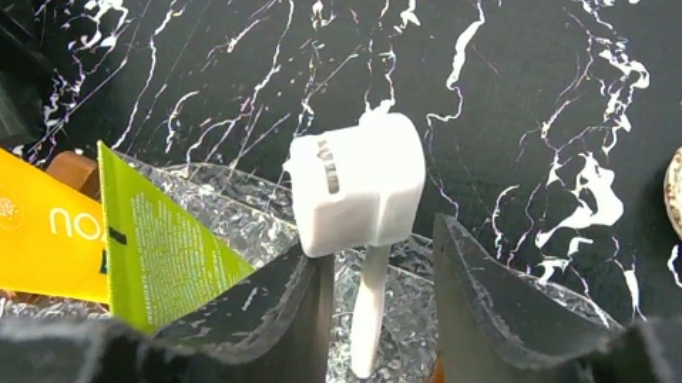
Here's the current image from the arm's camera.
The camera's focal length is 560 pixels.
(1) What direction, left or right, puts the gripper in line with the orange-yellow toothpaste @ column 3, row 225? Reply in plain English.
Solution: The lateral correction needed for the orange-yellow toothpaste @ column 3, row 225 is to the left.
(2) left/right distance from the fingertips to the toothbrush @ column 356, row 185
Reply in plain English.
Solution: To be in line with the toothbrush @ column 356, row 185, the fingertips should slide 5 millimetres left.
